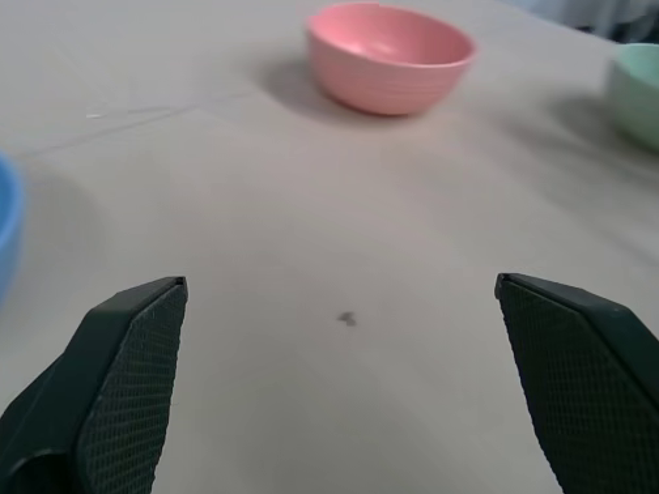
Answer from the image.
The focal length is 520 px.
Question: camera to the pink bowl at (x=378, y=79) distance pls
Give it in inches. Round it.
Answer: The pink bowl at (x=378, y=79) sits about 14 inches away.

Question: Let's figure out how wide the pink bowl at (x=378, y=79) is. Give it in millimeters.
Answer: That'd be about 114 millimeters.

